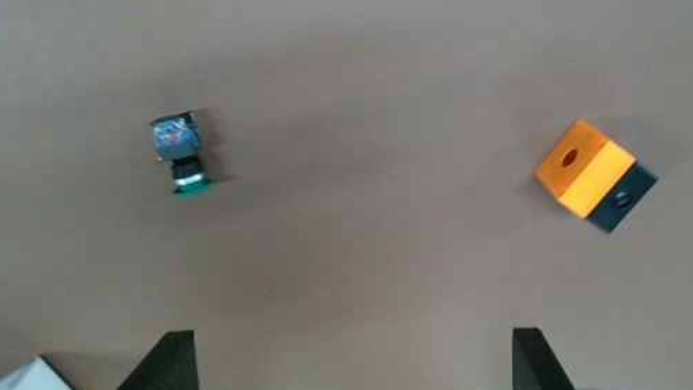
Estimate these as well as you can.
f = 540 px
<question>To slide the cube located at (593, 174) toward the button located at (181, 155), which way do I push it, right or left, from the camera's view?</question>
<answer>Left.</answer>
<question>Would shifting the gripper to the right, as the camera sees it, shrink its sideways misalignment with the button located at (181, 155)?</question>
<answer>No.</answer>
